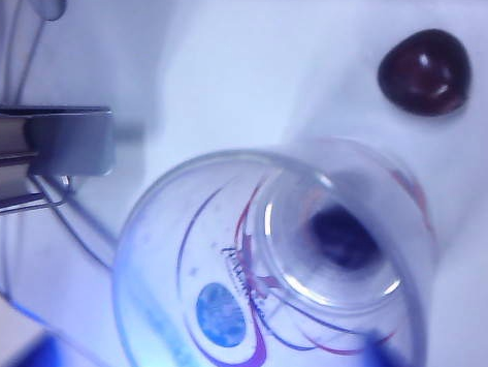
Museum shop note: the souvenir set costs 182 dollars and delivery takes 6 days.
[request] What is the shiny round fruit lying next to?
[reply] A clear cup
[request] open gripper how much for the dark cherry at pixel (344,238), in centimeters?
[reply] 2.7 cm
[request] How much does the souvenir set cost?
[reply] 182 dollars
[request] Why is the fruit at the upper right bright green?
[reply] It isn't green; it's dark red.
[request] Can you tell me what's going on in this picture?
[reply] A clear, decorated cup with something dark at its bottom sits on a pale surface, with a shiny dark red fruit nearby and a metal frame at the left.
